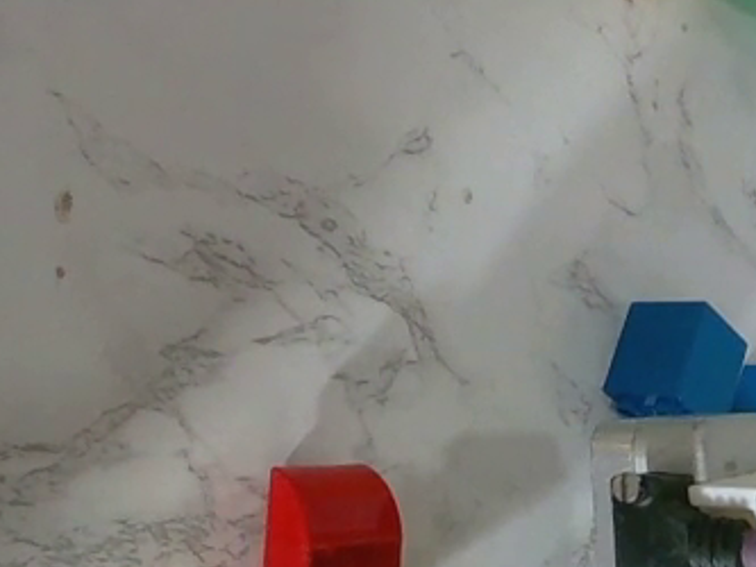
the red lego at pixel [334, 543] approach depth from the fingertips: 8.3 cm
